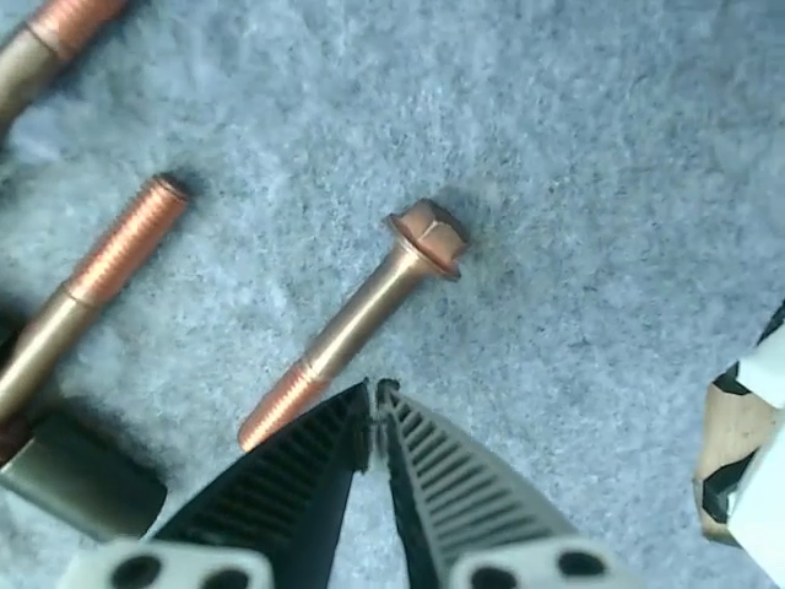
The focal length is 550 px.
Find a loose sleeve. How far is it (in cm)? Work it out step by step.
Pixel: (72, 485)
Endpoints: (26, 443), (149, 526)
Apparent size = √((149 - 26)² + (526 - 443)²) = 148 px
True size ≈ 3.5 cm
Distance from the camera = focal length · true size / apparent size = 550 · 3.5 / 148 = 13.0 cm
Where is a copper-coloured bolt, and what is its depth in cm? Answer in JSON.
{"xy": [356, 319], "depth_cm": 12.4}
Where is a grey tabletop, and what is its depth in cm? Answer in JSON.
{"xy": [590, 184], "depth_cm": 12.9}
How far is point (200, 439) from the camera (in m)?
0.14
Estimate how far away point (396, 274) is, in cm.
11.9
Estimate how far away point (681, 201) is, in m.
0.14
